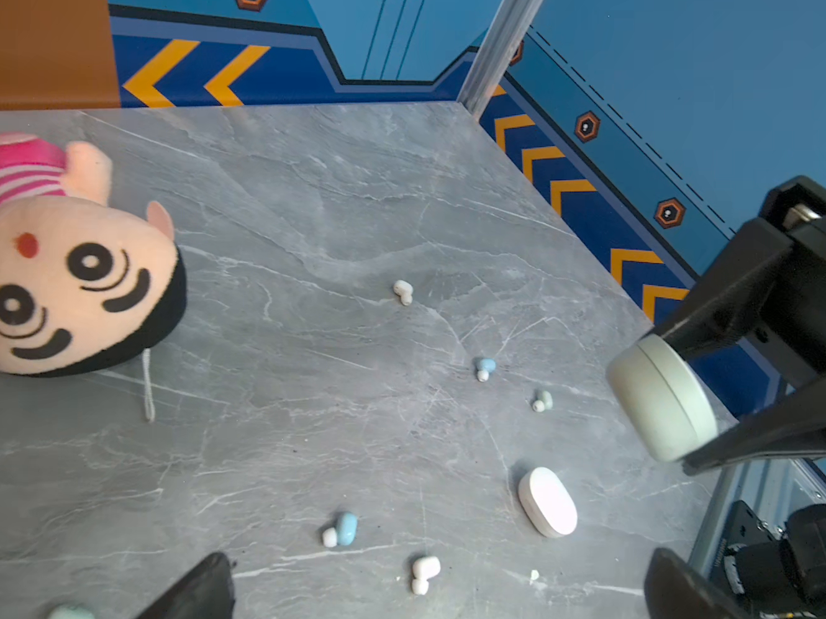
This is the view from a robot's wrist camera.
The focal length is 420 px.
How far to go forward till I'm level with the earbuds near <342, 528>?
153 millimetres
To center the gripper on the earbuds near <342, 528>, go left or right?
left
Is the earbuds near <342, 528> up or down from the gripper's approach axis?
down
